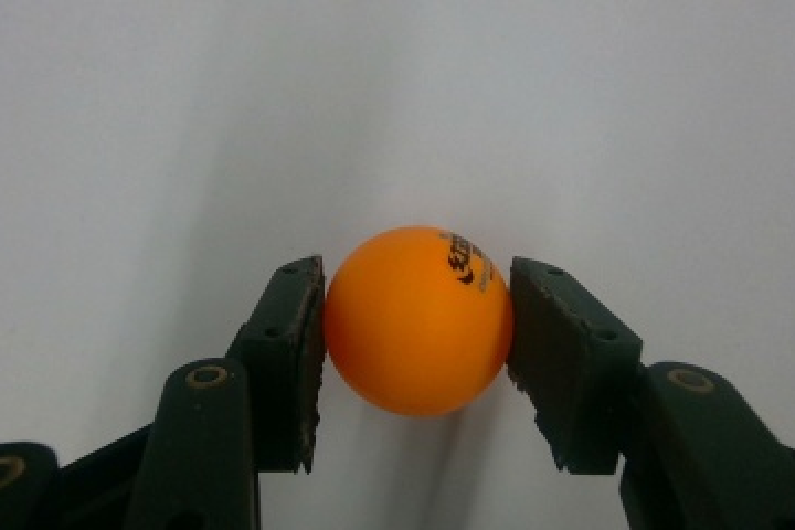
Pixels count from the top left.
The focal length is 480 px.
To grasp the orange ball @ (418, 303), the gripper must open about 3.4 centimetres.
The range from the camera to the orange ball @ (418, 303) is 7.9 centimetres.
